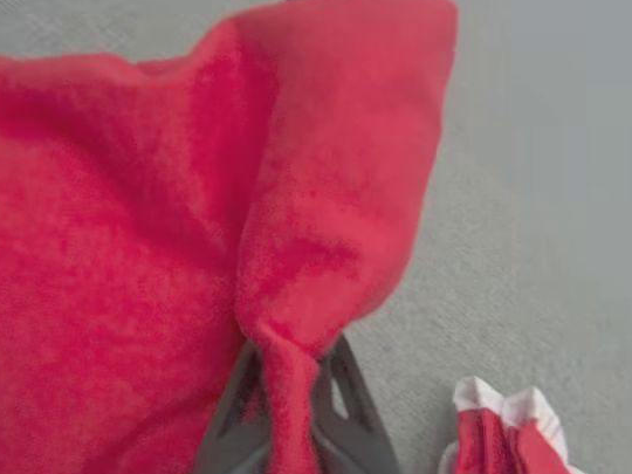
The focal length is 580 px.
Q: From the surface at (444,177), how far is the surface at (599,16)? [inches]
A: 12.6 in
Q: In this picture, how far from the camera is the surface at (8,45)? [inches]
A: 7.9 in
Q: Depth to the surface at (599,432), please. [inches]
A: 10.9 in
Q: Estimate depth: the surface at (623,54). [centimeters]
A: 54.1 cm
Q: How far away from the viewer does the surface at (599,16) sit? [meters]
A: 0.527 m
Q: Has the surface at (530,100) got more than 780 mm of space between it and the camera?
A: no
